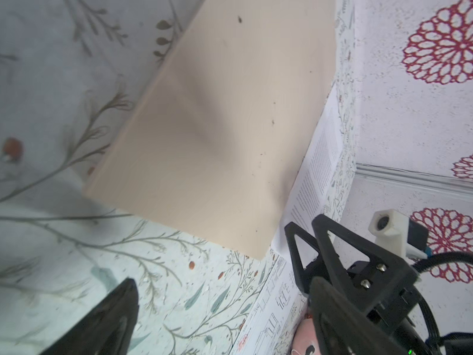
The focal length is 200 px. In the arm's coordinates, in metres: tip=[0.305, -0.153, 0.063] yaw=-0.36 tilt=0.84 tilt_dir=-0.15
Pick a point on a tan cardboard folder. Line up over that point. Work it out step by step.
Tan cardboard folder: at (199, 165)
Where the gripper would land: (154, 235)
Error right in the picture ≈ 0.040 m
Error up in the picture ≈ 0.039 m
Picture right, in the arm's axes = (cos(yaw), sin(yaw)) = (cos(-0.36), sin(-0.36)) = (0.936, -0.352)
Picture up, in the arm's axes = (-sin(yaw), cos(yaw)) = (0.352, 0.936)
Move = error right · picture right + error up · picture up = 0.040 · (0.936, -0.352) + 0.039 · (0.352, 0.936) = (0.051, 0.022) m
Goal = tip + move = (0.305, -0.153) + (0.051, 0.022) = (0.356, -0.131) m
Length of the move = √(0.051² + 0.022²) = 0.056 m
Lined up before the move (within 0.02 m)? 0.056 ≥ 0.02, so no
